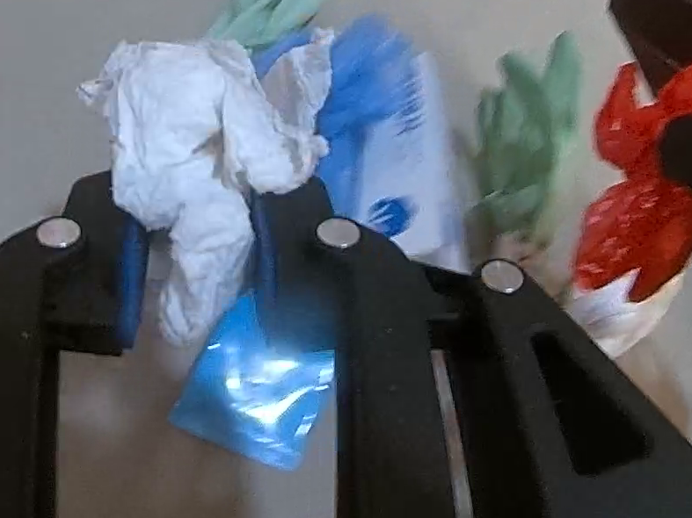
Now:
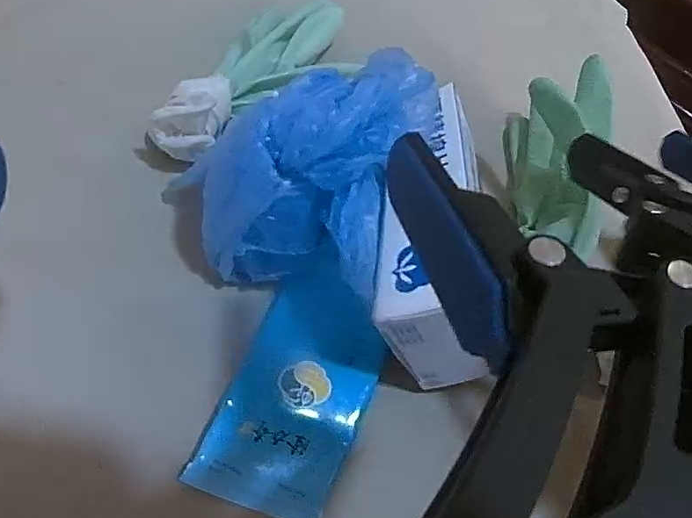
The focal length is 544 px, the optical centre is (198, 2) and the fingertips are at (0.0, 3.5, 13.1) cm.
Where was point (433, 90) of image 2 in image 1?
[409, 55]
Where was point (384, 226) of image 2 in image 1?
[358, 180]
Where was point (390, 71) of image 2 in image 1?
[370, 34]
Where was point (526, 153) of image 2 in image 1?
[499, 124]
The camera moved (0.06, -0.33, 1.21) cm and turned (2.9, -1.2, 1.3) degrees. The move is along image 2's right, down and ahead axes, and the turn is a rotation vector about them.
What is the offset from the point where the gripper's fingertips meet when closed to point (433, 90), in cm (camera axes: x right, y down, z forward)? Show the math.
Match in image 1: (409, 55)
Lens distortion: too large to triangulate
Depth ≈ 16.9 cm
Right of the camera ≈ 7.9 cm
Down from the camera ≈ 3.0 cm
Offset = (right, down, depth) − fingertips = (7.9, 3.0, 16.9) − (0.0, 3.5, 13.1) = (7.9, -0.5, 3.8) cm
If I closed now, would that point be between the fingertips? no
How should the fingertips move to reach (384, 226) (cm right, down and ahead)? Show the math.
Match in image 1: (358, 180)
Lens distortion: too large to triangulate
Depth ≈ 15.7 cm
Right of the camera ≈ 6.0 cm
Down from the camera ≈ 7.2 cm
Offset = (right, down, depth) − fingertips = (6.0, 7.2, 15.7) − (0.0, 3.5, 13.1) = (6.0, 3.7, 2.6) cm
If I closed now, would that point be between the fingertips? no
